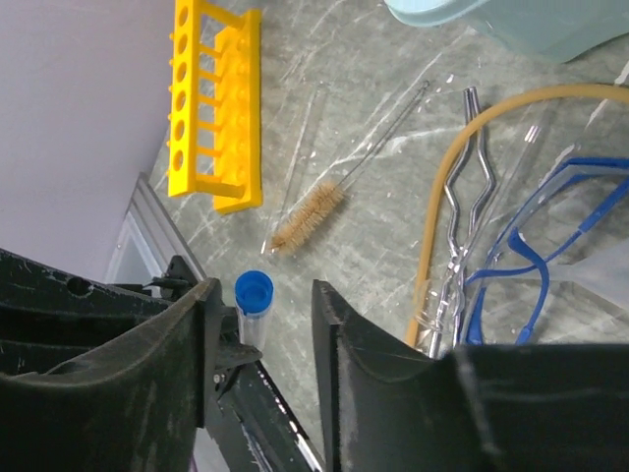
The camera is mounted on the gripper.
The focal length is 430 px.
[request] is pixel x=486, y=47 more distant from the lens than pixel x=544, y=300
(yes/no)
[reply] yes
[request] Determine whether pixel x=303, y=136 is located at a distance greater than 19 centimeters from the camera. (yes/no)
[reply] yes
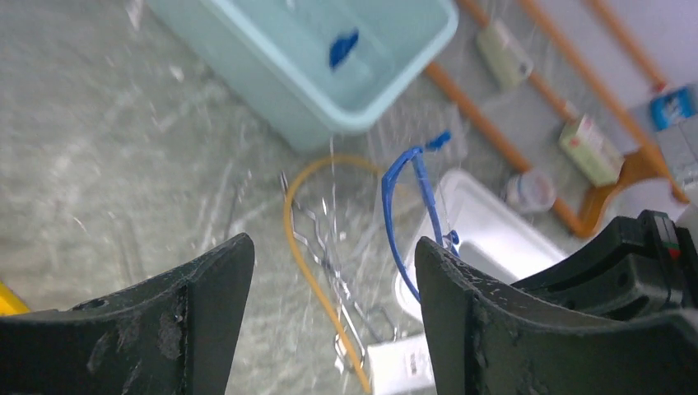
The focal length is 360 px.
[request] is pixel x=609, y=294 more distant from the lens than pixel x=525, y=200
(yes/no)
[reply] no
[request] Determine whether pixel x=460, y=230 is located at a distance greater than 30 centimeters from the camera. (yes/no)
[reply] yes
